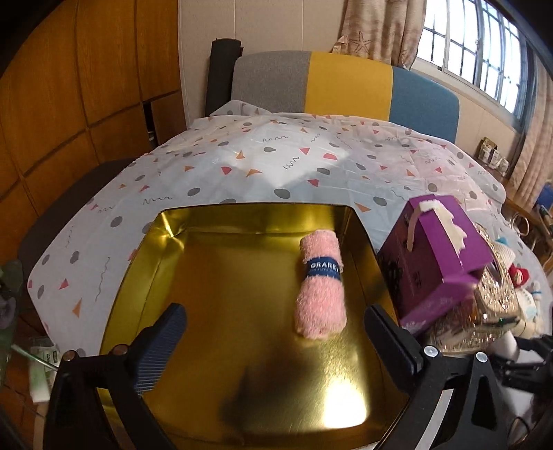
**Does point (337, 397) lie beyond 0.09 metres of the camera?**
yep

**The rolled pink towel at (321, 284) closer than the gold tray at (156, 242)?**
yep

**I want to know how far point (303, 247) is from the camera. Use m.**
0.247

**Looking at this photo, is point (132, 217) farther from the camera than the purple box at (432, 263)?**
yep

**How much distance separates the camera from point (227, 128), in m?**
0.667

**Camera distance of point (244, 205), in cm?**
28.3

